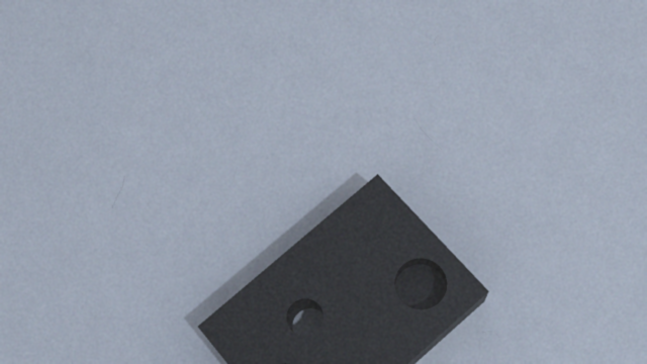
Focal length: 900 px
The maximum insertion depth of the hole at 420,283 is 12 mm.
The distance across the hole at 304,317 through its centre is 17 mm.
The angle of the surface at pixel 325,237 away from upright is 90 deg.
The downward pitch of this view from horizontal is 71 deg.
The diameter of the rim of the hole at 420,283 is 24 mm.
